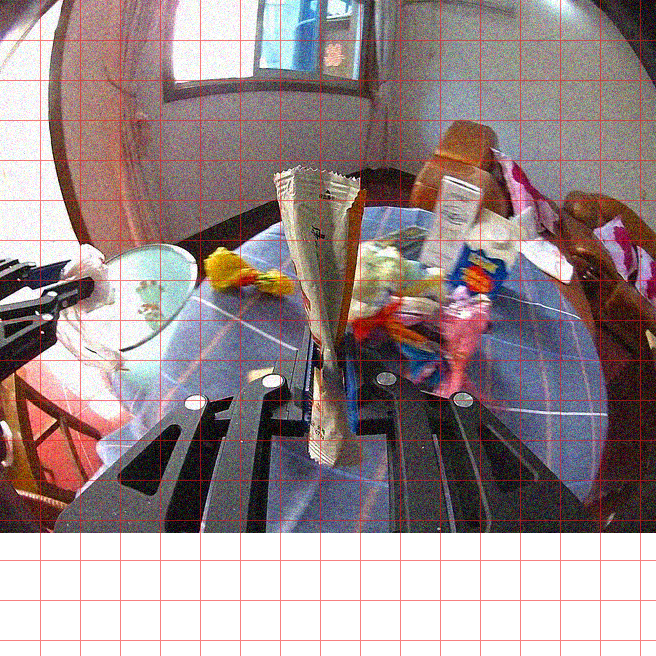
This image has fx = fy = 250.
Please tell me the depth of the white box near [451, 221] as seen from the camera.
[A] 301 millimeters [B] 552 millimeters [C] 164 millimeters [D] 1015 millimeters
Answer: [A]
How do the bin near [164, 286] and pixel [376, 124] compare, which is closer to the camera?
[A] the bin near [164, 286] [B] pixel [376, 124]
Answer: [A]
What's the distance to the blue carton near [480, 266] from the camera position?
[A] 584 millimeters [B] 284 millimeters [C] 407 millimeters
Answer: [B]
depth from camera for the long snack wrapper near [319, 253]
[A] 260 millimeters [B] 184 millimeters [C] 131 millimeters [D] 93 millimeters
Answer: [D]
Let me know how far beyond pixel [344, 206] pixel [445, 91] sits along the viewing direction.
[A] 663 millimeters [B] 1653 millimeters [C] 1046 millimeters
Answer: [B]
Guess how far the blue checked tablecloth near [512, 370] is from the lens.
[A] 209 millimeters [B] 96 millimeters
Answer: [A]
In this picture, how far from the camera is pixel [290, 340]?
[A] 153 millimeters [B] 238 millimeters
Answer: [B]
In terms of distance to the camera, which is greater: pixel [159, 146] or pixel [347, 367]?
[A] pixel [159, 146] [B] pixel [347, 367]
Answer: [A]
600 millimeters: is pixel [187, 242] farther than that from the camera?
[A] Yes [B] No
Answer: [A]
